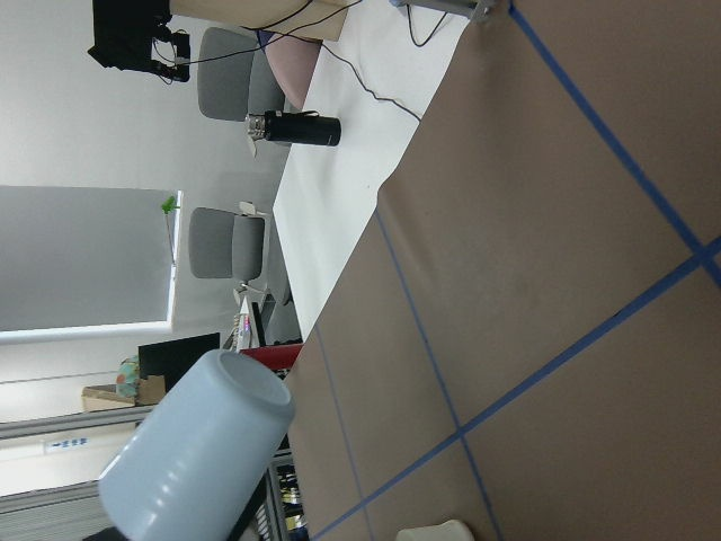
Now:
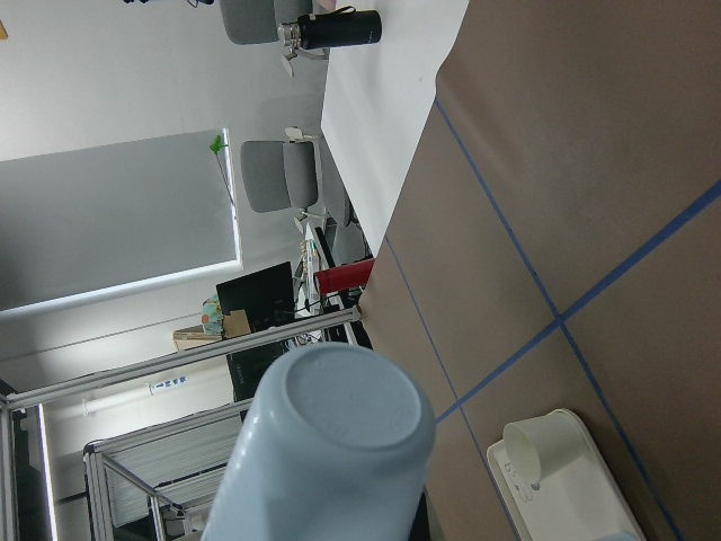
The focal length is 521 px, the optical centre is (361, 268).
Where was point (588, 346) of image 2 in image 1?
[482, 461]
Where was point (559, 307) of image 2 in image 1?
[461, 419]
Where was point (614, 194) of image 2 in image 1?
[513, 324]
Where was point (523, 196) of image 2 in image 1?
[440, 311]
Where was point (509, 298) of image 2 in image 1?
[419, 404]
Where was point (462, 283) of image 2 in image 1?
[379, 382]
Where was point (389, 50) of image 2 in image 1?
[344, 154]
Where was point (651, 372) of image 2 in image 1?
[533, 494]
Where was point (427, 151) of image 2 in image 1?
[363, 253]
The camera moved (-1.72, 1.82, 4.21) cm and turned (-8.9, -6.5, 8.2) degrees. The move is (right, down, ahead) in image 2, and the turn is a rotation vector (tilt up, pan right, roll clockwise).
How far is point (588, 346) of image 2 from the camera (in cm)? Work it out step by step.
Same point in image 1: (482, 461)
Lens distortion: small
Without the rotation = (482, 461) rotated by (8.9, 6.5, -8.2) degrees = (560, 356)
Disparity in x = 560 - 588 = -28 px
Pixels from centre = 560 - 361 = 199 px
Depth = (focal length * move right - pixels from centre * move ahead) / disparity = (521 * (-1.72) - 199 * 4.21) / (-28) = (-896.12 - 837.79) / (-28) = -1733.91 / (-28) = 61.9 cm
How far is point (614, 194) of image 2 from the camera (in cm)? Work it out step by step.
Same point in image 1: (513, 324)
Lens distortion: small
Without the rotation = (513, 324) rotated by (8.9, 6.5, -8.2) degrees = (580, 216)
Disparity in x = 580 - 614 = -34 px
Pixels from centre = 580 - 361 = 219 px
Depth = (focal length * move right - pixels from centre * move ahead) / disparity = (521 * (-1.72) - 219 * 4.21) / (-34) = (-896.12 - 921.99) / (-34) = -1818.11 / (-34) = 53.5 cm
